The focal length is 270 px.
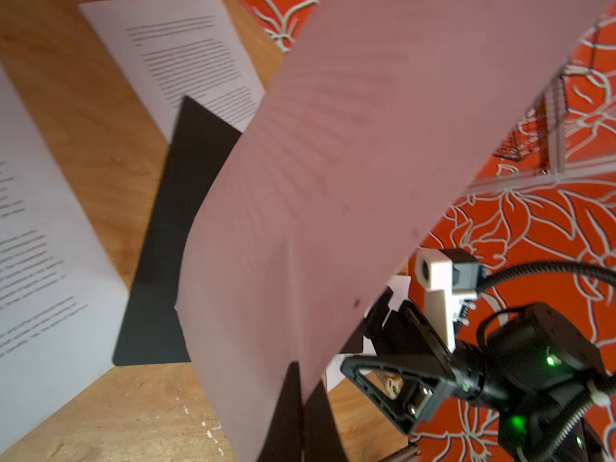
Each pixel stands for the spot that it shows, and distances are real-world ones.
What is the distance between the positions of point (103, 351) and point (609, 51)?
33.89 inches

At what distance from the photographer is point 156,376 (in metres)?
0.297

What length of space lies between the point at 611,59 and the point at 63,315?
884 mm

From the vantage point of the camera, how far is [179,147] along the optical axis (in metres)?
0.336

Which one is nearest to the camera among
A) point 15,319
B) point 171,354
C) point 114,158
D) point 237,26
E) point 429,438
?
point 15,319

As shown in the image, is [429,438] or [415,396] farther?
[429,438]

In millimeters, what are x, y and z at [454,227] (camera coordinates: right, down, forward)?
(490, -14, 912)

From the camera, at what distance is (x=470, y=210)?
0.896m

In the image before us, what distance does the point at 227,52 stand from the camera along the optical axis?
0.408 metres

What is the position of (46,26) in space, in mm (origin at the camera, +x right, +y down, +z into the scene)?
(-255, -185, 246)

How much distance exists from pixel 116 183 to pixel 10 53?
129mm

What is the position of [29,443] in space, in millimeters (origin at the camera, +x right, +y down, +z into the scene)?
(-231, 164, 221)

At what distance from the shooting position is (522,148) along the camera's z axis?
0.719 meters

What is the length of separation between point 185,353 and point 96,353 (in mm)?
90

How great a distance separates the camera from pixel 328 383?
0.518 meters

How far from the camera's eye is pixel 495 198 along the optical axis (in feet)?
2.819

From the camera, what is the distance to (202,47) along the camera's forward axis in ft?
1.229

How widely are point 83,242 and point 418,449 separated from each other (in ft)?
3.114

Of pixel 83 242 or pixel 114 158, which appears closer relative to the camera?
pixel 83 242

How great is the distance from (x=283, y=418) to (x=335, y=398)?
0.533m

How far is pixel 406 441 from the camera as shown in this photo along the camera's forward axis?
0.746 metres

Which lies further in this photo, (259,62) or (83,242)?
(259,62)

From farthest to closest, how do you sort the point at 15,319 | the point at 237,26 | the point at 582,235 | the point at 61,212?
the point at 582,235
the point at 237,26
the point at 61,212
the point at 15,319
